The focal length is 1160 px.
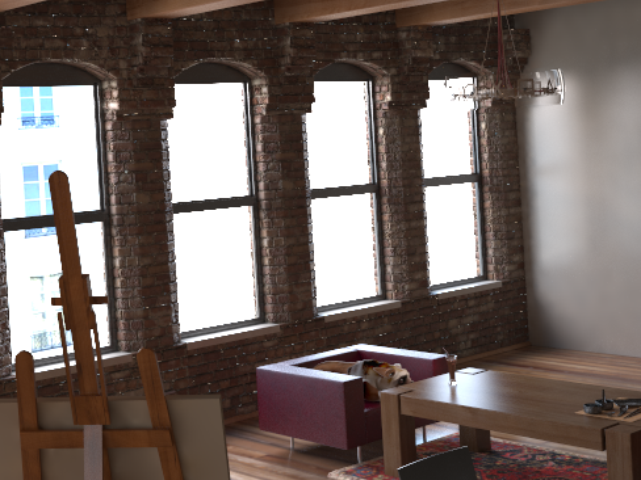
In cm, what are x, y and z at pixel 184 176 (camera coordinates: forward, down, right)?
(904, -50, -106)

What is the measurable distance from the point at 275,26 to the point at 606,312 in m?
4.29

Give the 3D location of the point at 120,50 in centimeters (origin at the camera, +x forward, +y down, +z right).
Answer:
(829, -138, -145)

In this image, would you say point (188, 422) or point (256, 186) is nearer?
point (188, 422)

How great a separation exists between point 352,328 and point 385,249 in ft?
2.87

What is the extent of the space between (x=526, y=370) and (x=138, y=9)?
192 inches

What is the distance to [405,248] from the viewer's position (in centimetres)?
1058

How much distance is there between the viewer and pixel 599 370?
10549 millimetres

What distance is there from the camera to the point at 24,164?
8.04 meters

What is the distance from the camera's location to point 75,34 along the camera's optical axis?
8.03 meters

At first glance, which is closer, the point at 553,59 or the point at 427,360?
the point at 427,360

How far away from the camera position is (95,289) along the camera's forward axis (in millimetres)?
8466

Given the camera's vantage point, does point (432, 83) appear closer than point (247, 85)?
No

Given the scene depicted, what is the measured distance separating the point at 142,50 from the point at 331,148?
243 cm

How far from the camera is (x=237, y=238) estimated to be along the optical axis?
9406mm

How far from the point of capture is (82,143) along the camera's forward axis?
8370 mm

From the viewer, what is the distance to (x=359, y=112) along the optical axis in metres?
10.4

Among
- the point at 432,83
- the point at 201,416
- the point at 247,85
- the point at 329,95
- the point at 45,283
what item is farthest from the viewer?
the point at 432,83

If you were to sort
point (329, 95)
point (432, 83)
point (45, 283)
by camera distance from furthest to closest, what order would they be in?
point (432, 83) → point (329, 95) → point (45, 283)

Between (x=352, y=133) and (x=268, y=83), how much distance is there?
129cm

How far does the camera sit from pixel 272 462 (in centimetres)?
803

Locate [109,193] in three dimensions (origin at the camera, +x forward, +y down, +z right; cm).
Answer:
(849, -34, -155)

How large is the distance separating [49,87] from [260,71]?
1850 mm
